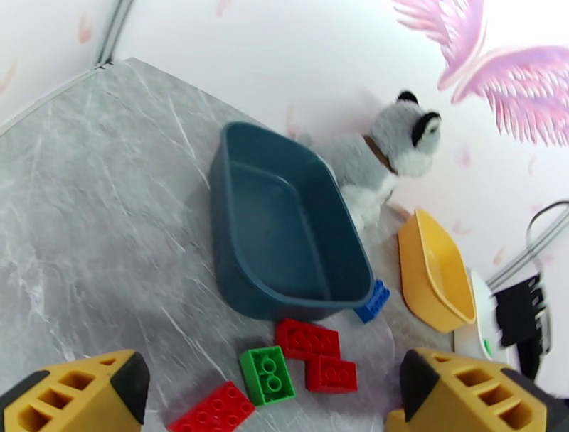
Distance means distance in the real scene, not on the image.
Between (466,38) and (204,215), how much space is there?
1.771 feet

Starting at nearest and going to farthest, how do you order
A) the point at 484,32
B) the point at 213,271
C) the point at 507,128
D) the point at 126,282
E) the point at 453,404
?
the point at 453,404 → the point at 126,282 → the point at 213,271 → the point at 484,32 → the point at 507,128

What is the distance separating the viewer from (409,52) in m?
0.418

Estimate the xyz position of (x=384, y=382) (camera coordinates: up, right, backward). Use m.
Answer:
(-0.192, 0.130, -0.302)

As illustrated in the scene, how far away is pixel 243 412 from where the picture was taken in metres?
0.186

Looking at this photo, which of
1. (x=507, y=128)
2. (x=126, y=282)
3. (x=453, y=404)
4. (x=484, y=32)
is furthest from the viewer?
(x=507, y=128)

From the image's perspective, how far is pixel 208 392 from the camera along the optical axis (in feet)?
0.667

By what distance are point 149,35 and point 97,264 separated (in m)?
0.453

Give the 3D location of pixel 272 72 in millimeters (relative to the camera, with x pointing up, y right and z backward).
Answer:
(265, -6, -479)

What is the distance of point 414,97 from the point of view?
39.1 cm

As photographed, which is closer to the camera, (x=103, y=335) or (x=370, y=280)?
(x=103, y=335)

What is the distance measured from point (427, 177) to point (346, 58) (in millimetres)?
303

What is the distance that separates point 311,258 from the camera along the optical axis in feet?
1.201

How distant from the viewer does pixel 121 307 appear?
8.20 inches

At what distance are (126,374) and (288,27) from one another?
20.25 inches

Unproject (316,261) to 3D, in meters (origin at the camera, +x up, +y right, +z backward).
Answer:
(-0.048, 0.050, -0.366)

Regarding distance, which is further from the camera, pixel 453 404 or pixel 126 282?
pixel 126 282

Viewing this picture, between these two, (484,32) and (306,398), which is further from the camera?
(484,32)

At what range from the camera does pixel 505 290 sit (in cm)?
14.5

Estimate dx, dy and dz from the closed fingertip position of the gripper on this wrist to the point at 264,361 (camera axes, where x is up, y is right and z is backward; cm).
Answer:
(-6.5, -1.2, -13.6)

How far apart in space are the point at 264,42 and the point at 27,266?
0.473 m

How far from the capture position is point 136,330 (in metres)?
0.204

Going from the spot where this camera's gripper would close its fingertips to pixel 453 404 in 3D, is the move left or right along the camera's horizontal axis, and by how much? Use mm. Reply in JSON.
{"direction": "right", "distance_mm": 45}

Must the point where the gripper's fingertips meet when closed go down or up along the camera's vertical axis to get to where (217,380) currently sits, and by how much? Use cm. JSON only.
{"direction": "down", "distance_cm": 8.0}

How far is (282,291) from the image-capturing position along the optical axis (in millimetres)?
310

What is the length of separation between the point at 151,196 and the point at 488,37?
625 millimetres

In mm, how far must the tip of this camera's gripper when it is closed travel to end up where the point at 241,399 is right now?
138
